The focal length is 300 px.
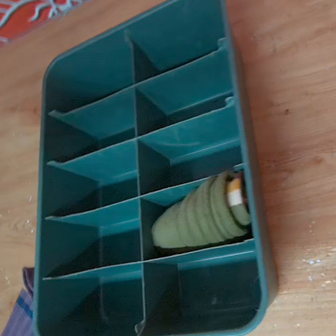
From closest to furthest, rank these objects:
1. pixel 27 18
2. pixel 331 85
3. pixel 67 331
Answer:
pixel 331 85, pixel 67 331, pixel 27 18

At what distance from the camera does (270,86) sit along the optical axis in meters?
0.336

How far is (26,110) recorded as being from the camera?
0.564m

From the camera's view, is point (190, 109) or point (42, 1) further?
point (42, 1)

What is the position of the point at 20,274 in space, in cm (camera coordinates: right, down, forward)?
(-20.4, 14.5, 46.9)

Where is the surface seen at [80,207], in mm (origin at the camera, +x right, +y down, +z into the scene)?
(-103, 48, 396)

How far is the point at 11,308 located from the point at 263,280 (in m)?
0.398

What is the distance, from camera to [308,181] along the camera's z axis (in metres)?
0.284

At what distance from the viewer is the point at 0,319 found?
1.526 ft

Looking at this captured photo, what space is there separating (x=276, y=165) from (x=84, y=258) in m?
0.246

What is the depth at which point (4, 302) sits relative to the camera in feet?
1.546

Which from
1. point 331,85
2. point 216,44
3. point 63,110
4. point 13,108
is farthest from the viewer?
point 13,108

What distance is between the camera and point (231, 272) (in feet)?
0.986

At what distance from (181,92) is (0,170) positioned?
1.178 feet

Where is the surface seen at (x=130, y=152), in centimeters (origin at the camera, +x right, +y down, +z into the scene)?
(-3.8, -1.5, 35.5)

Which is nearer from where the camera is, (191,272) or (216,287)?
(216,287)

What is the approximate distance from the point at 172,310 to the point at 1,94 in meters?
0.496

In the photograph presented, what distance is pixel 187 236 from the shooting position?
0.876 ft

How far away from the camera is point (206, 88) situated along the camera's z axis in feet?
1.153

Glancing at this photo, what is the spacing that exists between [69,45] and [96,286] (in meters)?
0.368

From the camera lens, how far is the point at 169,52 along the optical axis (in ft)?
1.248

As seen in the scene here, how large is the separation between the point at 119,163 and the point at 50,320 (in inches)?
6.75

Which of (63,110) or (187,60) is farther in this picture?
(63,110)
